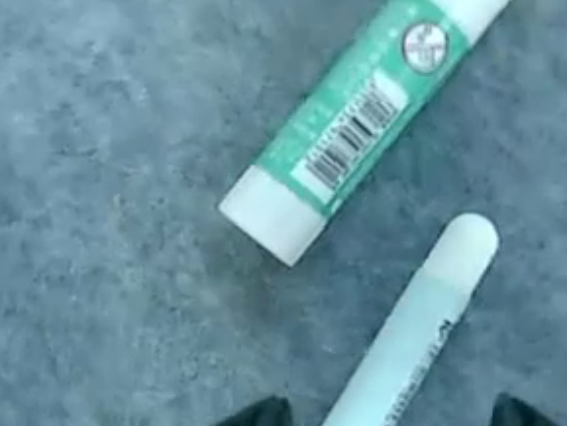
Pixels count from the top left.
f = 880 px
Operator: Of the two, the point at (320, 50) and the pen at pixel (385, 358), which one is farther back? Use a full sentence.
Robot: Comparing the pen at pixel (385, 358) and the point at (320, 50), the more distant object is the point at (320, 50).
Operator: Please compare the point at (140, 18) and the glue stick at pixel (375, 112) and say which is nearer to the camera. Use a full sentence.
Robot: Measured from the camera, the closer of the point at (140, 18) and the glue stick at pixel (375, 112) is the glue stick at pixel (375, 112).
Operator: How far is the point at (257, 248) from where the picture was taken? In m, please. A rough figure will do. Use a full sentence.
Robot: The range from the camera to the point at (257, 248) is 0.20 m.
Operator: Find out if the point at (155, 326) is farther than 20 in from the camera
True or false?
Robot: False.
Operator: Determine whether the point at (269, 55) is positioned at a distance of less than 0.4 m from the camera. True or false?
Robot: True.
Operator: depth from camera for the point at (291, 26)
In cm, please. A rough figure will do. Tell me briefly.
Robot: The point at (291, 26) is at a depth of 21 cm.
